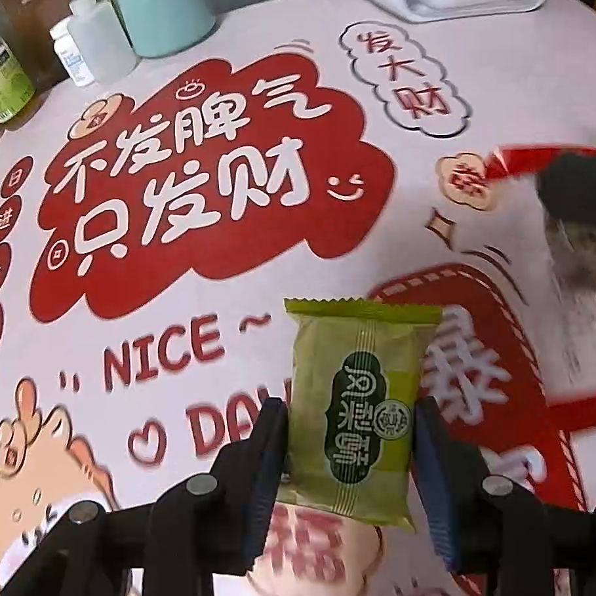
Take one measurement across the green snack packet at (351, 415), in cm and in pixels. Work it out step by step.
Real span ≈ 6.3 cm
Edges: (341, 515), (364, 299)
Span in the image = √((364 − 341)² + (515 − 299)²) = 217 px
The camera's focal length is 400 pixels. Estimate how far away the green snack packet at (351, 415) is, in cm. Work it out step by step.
Distance = focal length × real span / span in the image = 400 × 6.3 / 217 = 11.6 cm
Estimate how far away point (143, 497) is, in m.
0.21
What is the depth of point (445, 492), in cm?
7.6
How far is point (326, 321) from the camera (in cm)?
11.9
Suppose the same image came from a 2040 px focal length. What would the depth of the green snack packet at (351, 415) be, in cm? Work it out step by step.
Distance = focal length × real span / span in the image = 2040 × 6.3 / 217 = 59.2 cm
